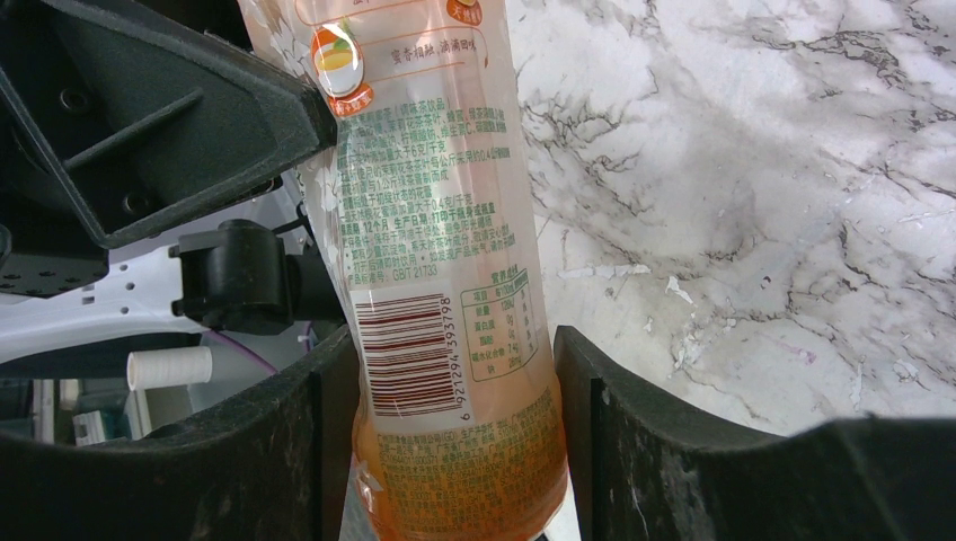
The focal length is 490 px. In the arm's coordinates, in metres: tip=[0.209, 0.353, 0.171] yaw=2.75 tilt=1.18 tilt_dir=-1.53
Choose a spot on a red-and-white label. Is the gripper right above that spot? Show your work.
Red-and-white label: pixel (406, 316)
Where the gripper would land: (678, 331)
Offset right in the picture ≈ 0.024 m, ignoring height (the point only appears left of the landing spot because of the viewpoint)
Offset up in the picture ≈ 0.005 m
Picture right, in the arm's axes = (cos(yaw), sin(yaw)) = (cos(2.75), sin(2.75)) = (-0.924, 0.382)
Picture up, in the arm's axes = (-sin(yaw), cos(yaw)) = (-0.382, -0.924)
Move = offset right × picture right + offset up × picture up = 0.024 × (-0.924, 0.382) + 0.005 × (-0.382, -0.924) = (-0.024, 0.005) m
Target = tip + move = (0.209, 0.353) + (-0.024, 0.005) = (0.185, 0.358) m
Distance to move = √((-0.024)² + 0.005²) = 0.025 m
Lined up (within 0.02 m)? 0.025 ≥ 0.02, so no
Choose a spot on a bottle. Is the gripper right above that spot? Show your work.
Bottle: pixel (416, 192)
Where the gripper would land: (678, 331)
Offset right in the picture ≈ 0.030 m, ignoring height (the point only appears left of the landing spot because of the viewpoint)
Offset up in the picture ≈ 0.031 m
Picture right, in the arm's axes = (cos(yaw), sin(yaw)) = (cos(2.75), sin(2.75)) = (-0.924, 0.382)
Picture up, in the arm's axes = (-sin(yaw), cos(yaw)) = (-0.382, -0.924)
Move = offset right × picture right + offset up × picture up = 0.030 × (-0.924, 0.382) + 0.031 × (-0.382, -0.924) = (-0.040, -0.017) m
Target = tip + move = (0.209, 0.353) + (-0.040, -0.017) = (0.169, 0.336) m
Distance to move = √((-0.040)² + (-0.017)²) = 0.043 m
Lined up (within 0.02 m)? 0.043 ≥ 0.02, so no
